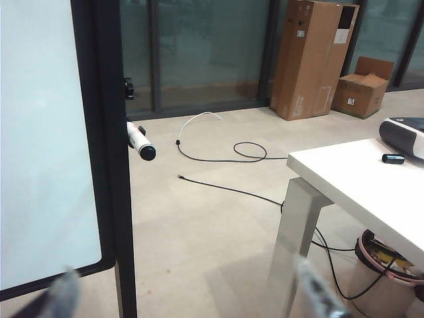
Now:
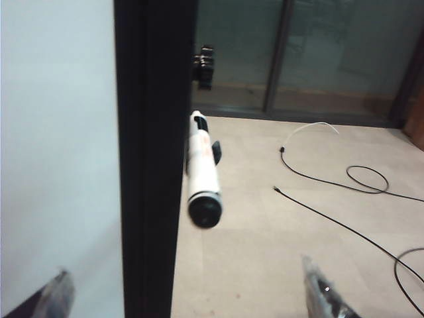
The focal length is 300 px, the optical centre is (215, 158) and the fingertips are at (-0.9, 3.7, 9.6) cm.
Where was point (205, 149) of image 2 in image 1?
[136, 130]
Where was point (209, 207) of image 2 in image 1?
[150, 149]
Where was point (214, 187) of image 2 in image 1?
[149, 142]
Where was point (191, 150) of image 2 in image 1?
[129, 131]
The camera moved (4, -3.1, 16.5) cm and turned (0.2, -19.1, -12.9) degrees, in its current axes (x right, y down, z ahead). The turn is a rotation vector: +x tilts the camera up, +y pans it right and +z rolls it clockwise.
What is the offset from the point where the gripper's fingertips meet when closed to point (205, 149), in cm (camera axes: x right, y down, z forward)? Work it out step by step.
In image 1: (136, 130)
Lens distortion: small
Corrected for the turn = (136, 130) rotated by (-0.2, 19.1, 12.9) degrees = (245, 126)
Parallax in x = 245 - 205 = 40 px
Pixels from centre = 245 - 215 = 30 px
Depth = (focal length × move right - pixels from centre × move ahead) / parallax = (300 × 4 - 30 × 16.5) / 40 = (1200 - 495) / 40 = 705 / 40 = 17.6 cm
Right of the camera = (x - centre x) × depth / focal length = (205 - 215) × 17.6 / 300 = -0.6 cm
Down from the camera = (y - centre y) × depth / focal length = (149 - 158) × 17.6 / 300 = -0.5 cm
Offset = (right, down, depth) - fingertips = (-0.6, -0.5, 17.6) - (-0.9, 3.7, 9.6) = (0.3, -4.2, 8.0) cm
Would closing now pinch that exact spot? no
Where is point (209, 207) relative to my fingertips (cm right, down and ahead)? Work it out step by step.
In image 1: (150, 149)
Lens distortion: small
Corrected for the turn = (150, 149) rotated by (-0.2, 19.1, 12.9) degrees = (254, 147)
Parallax in y = 147 - 207 = -60 px
Pixels from centre = 147 - 158 = -11 px
Depth = (focal length × move down - pixels from centre × move ahead) / parallax = (300 × (-3.1) - (-11) × 16.5) / (-60) = (-930 - (-181.5)) / (-60) = -748.5 / (-60) = 12.5 cm
Right of the camera = (x - centre x) × depth / focal length = (209 - 215) × 12.5 / 300 = -0.2 cm
Down from the camera = (y - centre y) × depth / focal length = (207 - 158) × 12.5 / 300 = 2.0 cm
Offset = (right, down, depth) - fingertips = (-0.2, 2.0, 12.5) - (-0.9, 3.7, 9.6) = (0.7, -1.7, 2.9) cm
Would closing now pinch that exact spot? no
